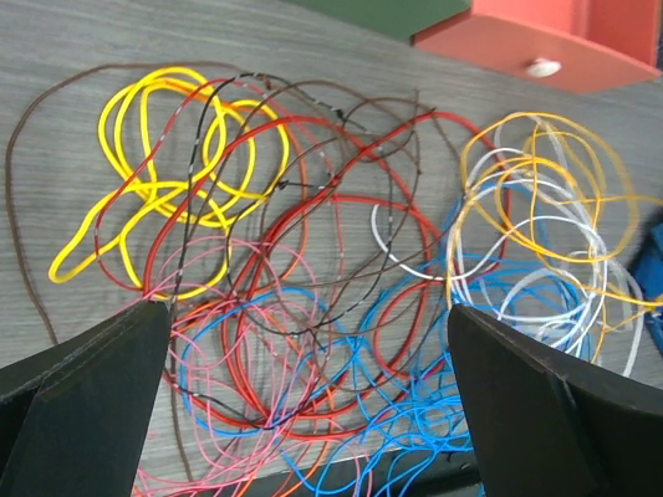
1. Tell me the distance from the viewpoint to the point at (607, 288). Round it.
46 centimetres
2. Tell me the distance from the viewpoint to the point at (37, 191). Round it.
23 centimetres
3. Tell me the distance from the viewpoint to the point at (504, 464). Round it.
11 centimetres
4. Tell me the distance from the viewpoint to the point at (213, 126). Round it.
27 centimetres
5. Tell me the distance from the viewpoint to the point at (460, 300). Round it.
36 centimetres
6. Tell me the distance from the viewpoint to the point at (450, 40). Round it.
32 centimetres
7. Give me the depth of the point at (421, 413). Round it.
35 centimetres
